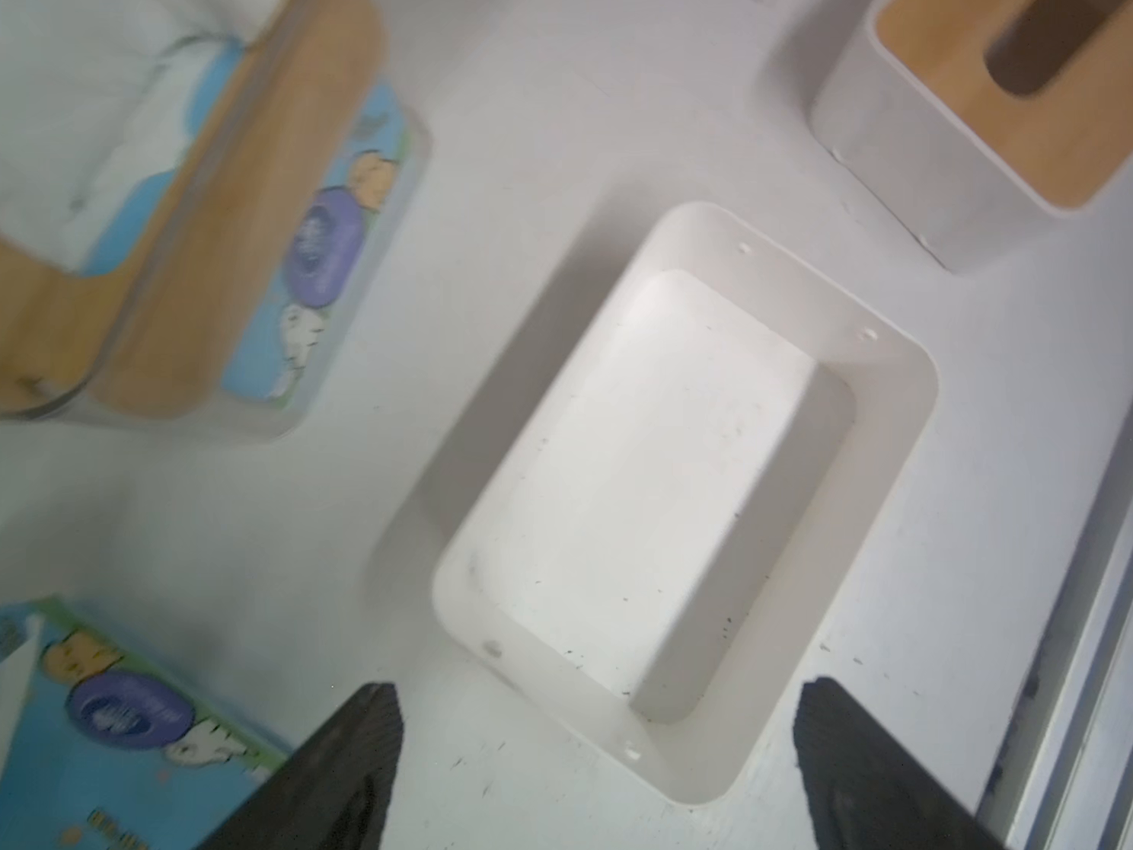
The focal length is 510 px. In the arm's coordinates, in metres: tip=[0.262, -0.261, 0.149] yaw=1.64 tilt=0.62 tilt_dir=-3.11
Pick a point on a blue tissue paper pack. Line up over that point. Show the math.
Blue tissue paper pack: at (78, 716)
Spot straight below the gripper: (593, 581)
Gap right in the image ≈ -0.180 m
Gap up in the image ≈ -0.035 m
Image right, in the arm's axes = (cos(yaw), sin(yaw)) = (cos(1.64), sin(1.64)) = (-0.069, 0.998)
Image up, in the arm's axes = (-sin(yaw), cos(yaw)) = (-0.998, -0.069)
Move = gap right × image right + gap up × image up = -0.180 × (-0.069, 0.998) + (-0.035) × (-0.998, -0.069) = (0.047, -0.177) m
Target = tip + move = (0.262, -0.261) + (0.047, -0.177) = (0.309, -0.438) m
Distance to move = √(0.047² + (-0.177)²) = 0.183 m
Lined up before moving (within 0.02 m)? 0.183 ≥ 0.02, so no
